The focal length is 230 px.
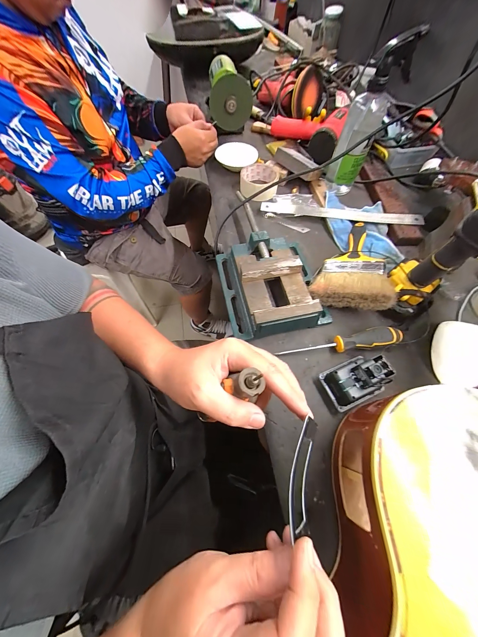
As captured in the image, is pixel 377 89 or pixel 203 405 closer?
pixel 203 405

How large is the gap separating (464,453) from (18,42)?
2.856 ft

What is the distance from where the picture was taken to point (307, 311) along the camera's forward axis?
0.33 meters

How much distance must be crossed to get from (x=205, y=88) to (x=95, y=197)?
651 mm

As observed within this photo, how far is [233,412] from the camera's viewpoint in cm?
20.6

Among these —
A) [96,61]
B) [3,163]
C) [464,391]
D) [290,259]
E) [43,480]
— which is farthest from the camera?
[96,61]

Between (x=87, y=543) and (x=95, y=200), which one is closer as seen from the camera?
(x=87, y=543)

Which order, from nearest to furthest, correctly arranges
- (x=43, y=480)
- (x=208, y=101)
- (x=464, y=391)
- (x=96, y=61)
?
(x=43, y=480) → (x=464, y=391) → (x=96, y=61) → (x=208, y=101)

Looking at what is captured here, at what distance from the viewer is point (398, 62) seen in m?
0.37

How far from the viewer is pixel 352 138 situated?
0.45 m

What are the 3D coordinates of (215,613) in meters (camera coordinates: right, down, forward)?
(-0.016, 0.201, 0.155)

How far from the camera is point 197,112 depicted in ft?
1.94

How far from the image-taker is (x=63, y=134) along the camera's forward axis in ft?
1.50

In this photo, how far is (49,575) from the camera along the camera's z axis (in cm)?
17.1

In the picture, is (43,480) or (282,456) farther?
(282,456)

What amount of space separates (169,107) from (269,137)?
28.4 centimetres

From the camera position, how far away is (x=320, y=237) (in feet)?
1.55

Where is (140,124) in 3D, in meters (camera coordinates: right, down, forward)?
(-0.299, -0.584, 0.688)

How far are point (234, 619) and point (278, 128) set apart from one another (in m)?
0.88

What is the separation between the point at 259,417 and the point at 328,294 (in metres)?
0.23

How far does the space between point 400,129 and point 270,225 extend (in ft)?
1.52

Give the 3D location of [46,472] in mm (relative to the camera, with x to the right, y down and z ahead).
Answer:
(-156, 124, 184)

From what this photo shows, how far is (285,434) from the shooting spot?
0.996 feet
